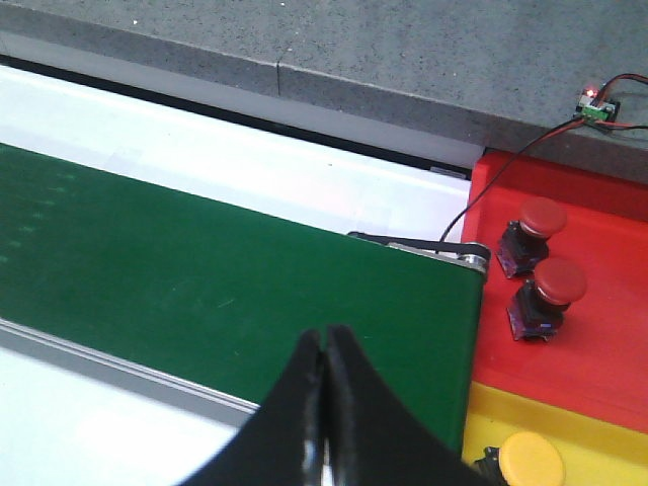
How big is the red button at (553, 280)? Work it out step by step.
Physical size ≈ 3.6 cm
Edge pixels: (535, 280), (585, 280)
Size in the image = 585 - 535 = 50 px
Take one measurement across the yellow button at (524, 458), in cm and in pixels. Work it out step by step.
Physical size ≈ 3.5 cm
Edge pixels: (499, 458), (560, 458)
Size in the image = 560 - 499 = 61 px
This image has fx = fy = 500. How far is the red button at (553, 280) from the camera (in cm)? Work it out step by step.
Depth = focal length × physical size / size in the image = 500 × 3.6 / 50 = 36.0 cm
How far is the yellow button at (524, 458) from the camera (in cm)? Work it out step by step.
Depth = focal length × physical size / size in the image = 500 × 3.5 / 61 = 28.7 cm
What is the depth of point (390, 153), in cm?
55.1
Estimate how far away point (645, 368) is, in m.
0.41
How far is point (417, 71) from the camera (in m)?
0.49
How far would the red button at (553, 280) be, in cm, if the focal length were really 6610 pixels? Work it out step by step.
Depth = focal length × physical size / size in the image = 6610 × 3.6 / 50 = 475.9 cm
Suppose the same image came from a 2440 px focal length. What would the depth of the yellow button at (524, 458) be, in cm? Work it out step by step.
Depth = focal length × physical size / size in the image = 2440 × 3.5 / 61 = 140.0 cm
